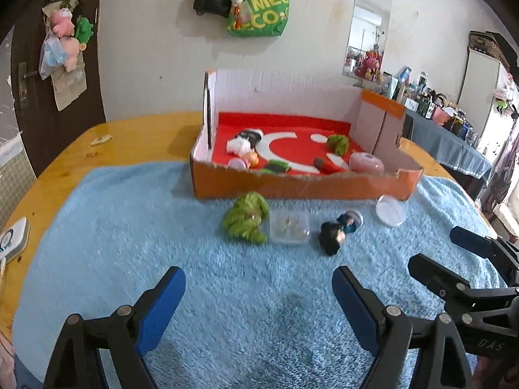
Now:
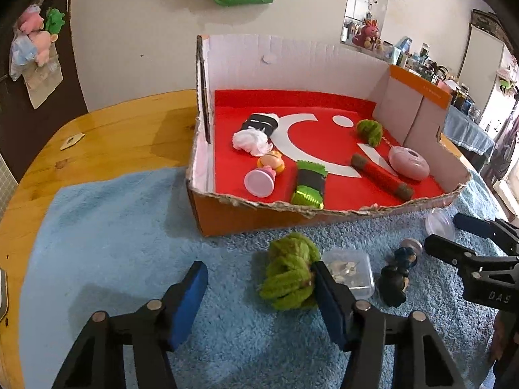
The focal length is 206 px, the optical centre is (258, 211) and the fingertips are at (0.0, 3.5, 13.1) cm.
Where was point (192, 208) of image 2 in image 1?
[191, 175]
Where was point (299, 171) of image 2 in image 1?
[267, 163]
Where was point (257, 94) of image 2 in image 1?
[250, 117]
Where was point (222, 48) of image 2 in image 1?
[224, 80]
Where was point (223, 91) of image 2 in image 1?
[224, 113]
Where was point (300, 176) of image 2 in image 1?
[266, 166]
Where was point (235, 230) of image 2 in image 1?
[216, 192]
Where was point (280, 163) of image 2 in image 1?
[255, 159]
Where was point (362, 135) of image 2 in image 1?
[331, 147]
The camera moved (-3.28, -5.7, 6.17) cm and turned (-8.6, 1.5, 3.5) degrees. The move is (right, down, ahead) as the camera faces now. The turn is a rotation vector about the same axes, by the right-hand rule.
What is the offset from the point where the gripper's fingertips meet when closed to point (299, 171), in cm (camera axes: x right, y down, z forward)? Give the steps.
Match in image 1: (267, 163)
Lens distortion: small
Corrected for the turn = (267, 163) rotated by (8.6, -1.5, -3.5) degrees = (258, 129)
Disparity in y = 129 - 171 = -42 px
Pixels from centre = 129 - 211 = -82 px
Depth = (focal length · move down - pixels from centre · move ahead) / disparity = (206 · (-5.7) - (-82) · 6.17) / (-42) = (-1174.2 - (-505.94)) / (-42) = -668.26 / (-42) = 15.9 cm
Right of the camera ≈ 3.3 cm
Down from the camera ≈ -3.2 cm
From the fingertips = (right, down, depth) - fingertips = (3.3, -3.2, 15.9) - (0.0, 3.5, 13.1) = (3.3, -6.7, 2.8) cm
If I closed now, would that point be between the fingertips? no
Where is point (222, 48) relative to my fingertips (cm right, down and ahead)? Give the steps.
Match in image 1: (224, 80)
Lens distortion: too large to triangulate
Depth ≈ 19.0 cm
Right of the camera ≈ -4.4 cm
Down from the camera ≈ -20.0 cm
From the fingertips = (right, down, depth) - fingertips = (-4.4, -20.0, 19.0) - (0.0, 3.5, 13.1) = (-4.4, -23.5, 5.9) cm
If I closed now, would that point be between the fingertips? no
